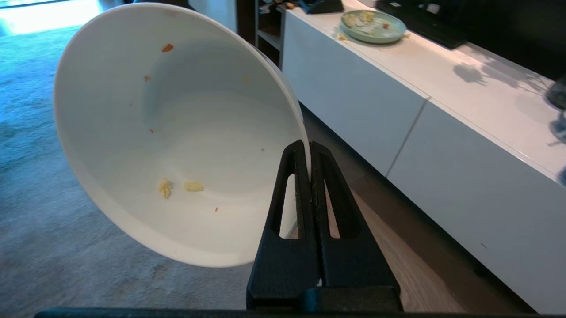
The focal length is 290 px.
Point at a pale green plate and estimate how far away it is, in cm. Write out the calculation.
Pixel: (370, 30)
Edges: (341, 21), (404, 32)
Span in pixels = √((404 − 341)² + (32 − 21)²) = 64 px
Physical span ≈ 19.3 cm
Distance = focal length × physical span ÷ span in pixels = 290 × 19.3 ÷ 64 = 87.5 cm
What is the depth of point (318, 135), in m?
1.160
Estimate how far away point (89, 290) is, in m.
0.718
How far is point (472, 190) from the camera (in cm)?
67.5
